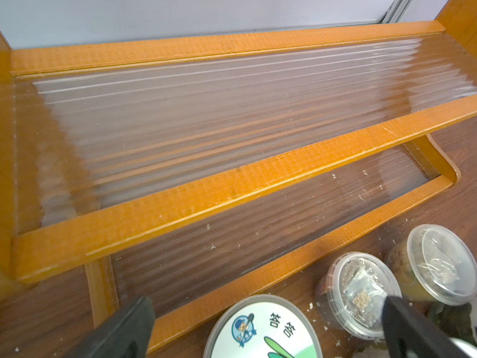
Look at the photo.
To line the gripper up with the green-lidded jar in its own frame, it must move 9.1 cm down.
The lateral shift required before the jaws line up with the green-lidded jar is 0.2 cm to the right.
